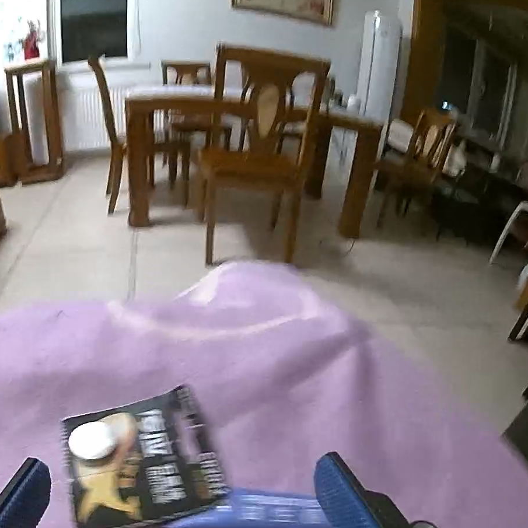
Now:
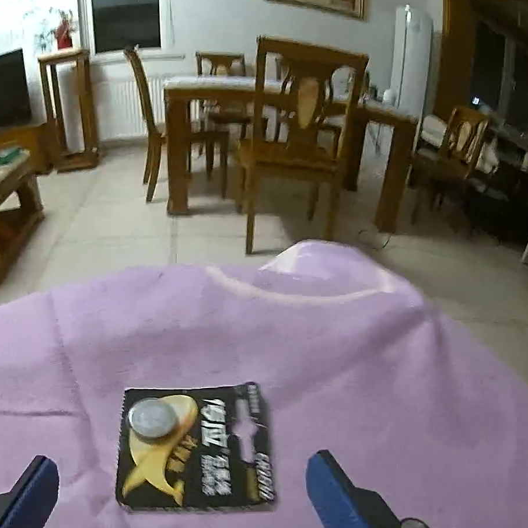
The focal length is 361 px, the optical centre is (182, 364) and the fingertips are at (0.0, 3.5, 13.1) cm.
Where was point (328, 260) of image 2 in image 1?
[249, 285]
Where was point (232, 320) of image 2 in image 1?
[124, 360]
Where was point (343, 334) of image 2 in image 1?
[250, 368]
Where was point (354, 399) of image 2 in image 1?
[263, 440]
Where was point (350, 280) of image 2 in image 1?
[267, 308]
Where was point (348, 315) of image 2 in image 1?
[258, 348]
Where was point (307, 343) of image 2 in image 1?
[210, 379]
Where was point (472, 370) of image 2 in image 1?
[405, 398]
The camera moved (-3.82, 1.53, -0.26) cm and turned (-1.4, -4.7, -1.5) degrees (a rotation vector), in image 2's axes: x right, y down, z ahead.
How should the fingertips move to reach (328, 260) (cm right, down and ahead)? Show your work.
Match in image 1: (249, 285)
Lens distortion: too large to triangulate
Depth by eye: about 25.7 cm
Right of the camera: about 11.4 cm
Down from the camera: about -8.1 cm
From the fingertips = (right, down, depth) - fingertips = (11.4, -8.1, 25.7) - (0.0, 3.5, 13.1) = (11.4, -11.6, 12.6) cm
Is that point where the fingertips would close? no
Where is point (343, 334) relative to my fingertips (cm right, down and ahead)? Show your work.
Match in image 1: (250, 368)
Lens distortion: too large to triangulate
Depth by eye: about 18.5 cm
Right of the camera: about 8.9 cm
Down from the camera: about -1.7 cm
From the fingertips = (right, down, depth) - fingertips = (8.9, -1.7, 18.5) - (0.0, 3.5, 13.1) = (8.9, -5.2, 5.4) cm
Is that point where the fingertips would close? no
